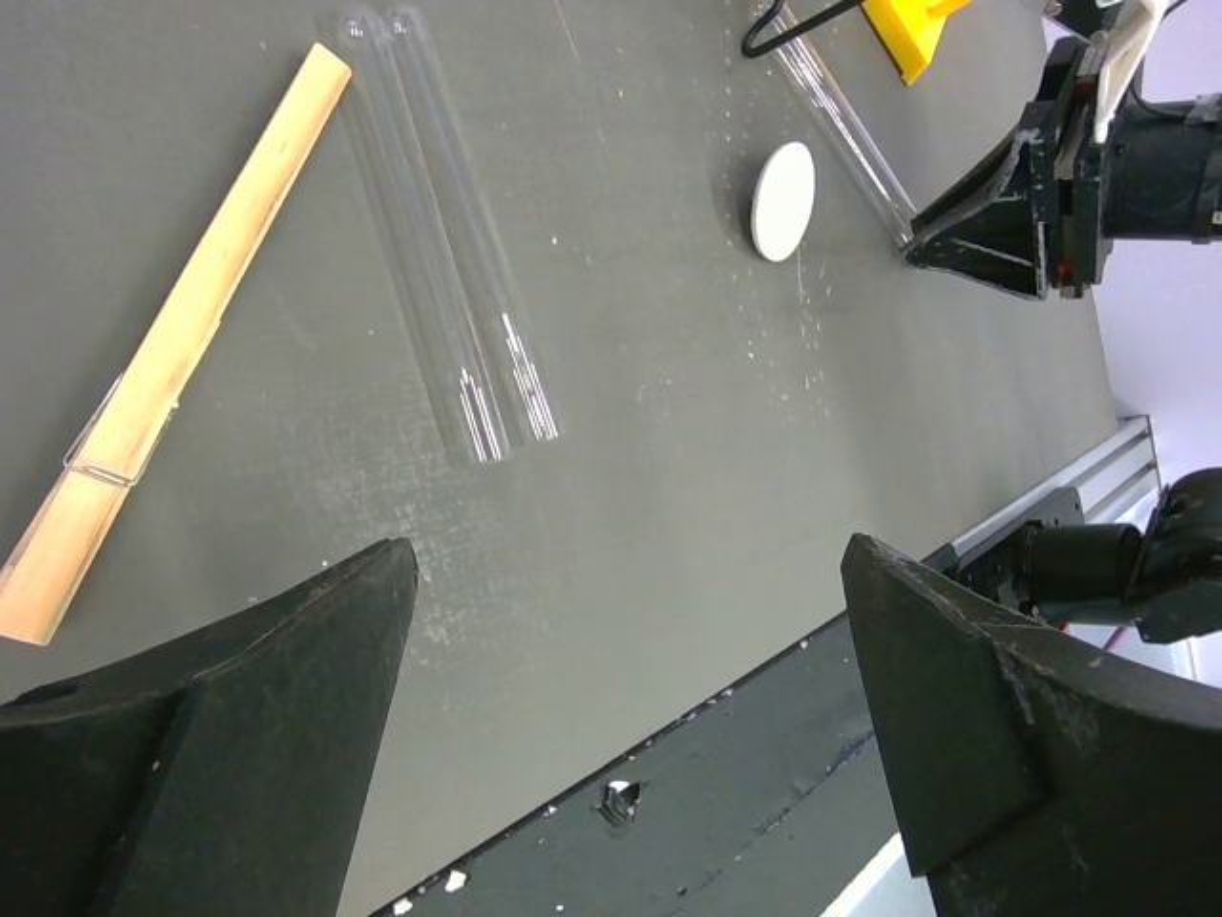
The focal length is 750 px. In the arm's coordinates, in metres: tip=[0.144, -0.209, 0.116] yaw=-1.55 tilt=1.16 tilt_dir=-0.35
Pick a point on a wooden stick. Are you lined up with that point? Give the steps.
Wooden stick: pixel (44, 572)
Spot straight below the gripper: (406, 561)
Gap right in the image ≈ -0.090 m
Gap up in the image ≈ -0.004 m
Image right, in the arm's axes = (cos(yaw), sin(yaw)) = (cos(-1.55), sin(-1.55)) = (0.021, -1.000)
Image up, in the arm's axes = (-sin(yaw), cos(yaw)) = (1.000, 0.021)
Move = gap right * image right + gap up * image up = -0.090 * (0.021, -1.000) + (-0.004) * (1.000, 0.021) = (-0.006, 0.090) m
New position = tip + move = (0.144, -0.209) + (-0.006, 0.090) = (0.138, -0.119) m
Distance to move = sqrt((-0.006)^2 + 0.090^2) = 0.090 m
Lined up (within 0.02 m)? 0.090 >= 0.02, so no
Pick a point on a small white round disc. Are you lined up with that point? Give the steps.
Small white round disc: pixel (783, 205)
Spot straight below the gripper: (406, 561)
Gap right in the image ≈ 0.167 m
Gap up in the image ≈ 0.165 m
Image right, in the arm's axes = (cos(yaw), sin(yaw)) = (cos(-1.55), sin(-1.55)) = (0.021, -1.000)
Image up, in the arm's axes = (-sin(yaw), cos(yaw)) = (1.000, 0.021)
Move = gap right * image right + gap up * image up = 0.167 * (0.021, -1.000) + 0.165 * (1.000, 0.021) = (0.169, -0.164) m
New position = tip + move = (0.144, -0.209) + (0.169, -0.164) = (0.313, -0.373) m
Distance to move = sqrt(0.169^2 + (-0.164)^2) = 0.235 m
Lined up (within 0.02 m)? 0.235 >= 0.02, so no
